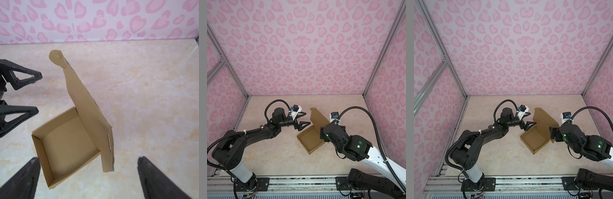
State the distance between the gripper fingertips and the tray at pixel (69,142). Answer in mm. Right now, the tray at pixel (69,142) is 290 mm from the gripper tips.
